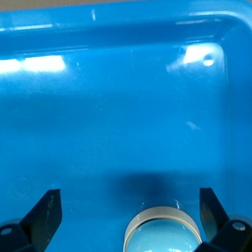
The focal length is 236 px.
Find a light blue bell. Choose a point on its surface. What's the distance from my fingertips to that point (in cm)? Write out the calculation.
Where the fingertips would meet: at (130, 192), depth ≈ 16.4 cm
Light blue bell: at (162, 233), depth ≈ 16.8 cm
Forward = object depth - fingertip depth = 16.8 - 16.4 = 0.4 cm
Right of the fingertips ≈ 2.3 cm
Down from the fingertips ≈ 3.1 cm
Straight-line distance = √(forward² + right² + down²) = √(0.4² + 2.3² + 3.1²) = 3.9 cm
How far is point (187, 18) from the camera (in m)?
0.15
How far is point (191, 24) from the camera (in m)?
0.16
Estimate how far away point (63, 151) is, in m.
0.19
